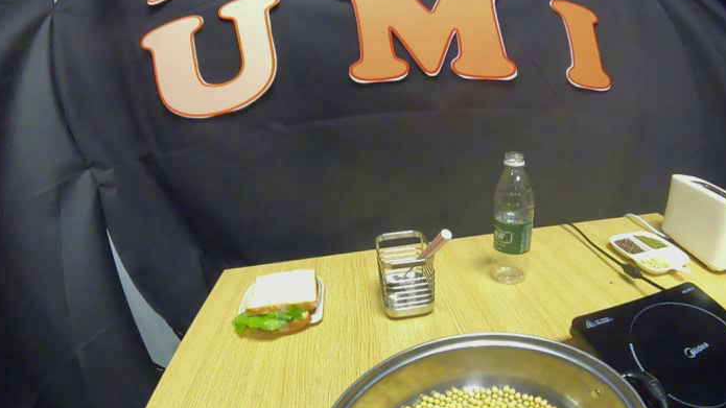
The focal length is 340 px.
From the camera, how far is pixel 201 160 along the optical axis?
70.2cm

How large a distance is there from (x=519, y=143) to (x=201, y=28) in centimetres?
75.4

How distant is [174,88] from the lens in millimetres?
608

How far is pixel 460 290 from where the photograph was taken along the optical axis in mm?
522

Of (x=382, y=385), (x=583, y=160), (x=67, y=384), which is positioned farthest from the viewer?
(x=583, y=160)

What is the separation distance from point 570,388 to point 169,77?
0.887 metres

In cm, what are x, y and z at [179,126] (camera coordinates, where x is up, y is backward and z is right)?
(21.5, -65.3, -40.0)

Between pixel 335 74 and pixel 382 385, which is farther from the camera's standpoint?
pixel 335 74

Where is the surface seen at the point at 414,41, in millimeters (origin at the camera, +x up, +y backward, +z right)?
(404, -638, 113)

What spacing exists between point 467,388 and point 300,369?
0.689 ft

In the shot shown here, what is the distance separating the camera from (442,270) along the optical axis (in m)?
0.601

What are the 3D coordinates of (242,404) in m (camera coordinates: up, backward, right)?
(-0.261, -0.305, -0.141)

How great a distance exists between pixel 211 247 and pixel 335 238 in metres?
0.337

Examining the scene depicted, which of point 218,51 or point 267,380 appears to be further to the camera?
point 218,51

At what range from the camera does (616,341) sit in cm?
27.0

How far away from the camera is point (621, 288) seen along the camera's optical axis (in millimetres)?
438

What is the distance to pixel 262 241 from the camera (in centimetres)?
81.2

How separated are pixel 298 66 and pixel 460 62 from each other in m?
0.343

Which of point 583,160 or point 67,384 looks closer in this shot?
point 67,384

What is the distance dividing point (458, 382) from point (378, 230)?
536mm

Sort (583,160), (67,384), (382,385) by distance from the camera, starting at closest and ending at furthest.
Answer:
(382,385) < (67,384) < (583,160)

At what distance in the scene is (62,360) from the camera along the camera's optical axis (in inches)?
16.78

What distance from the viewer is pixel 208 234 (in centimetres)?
79.7
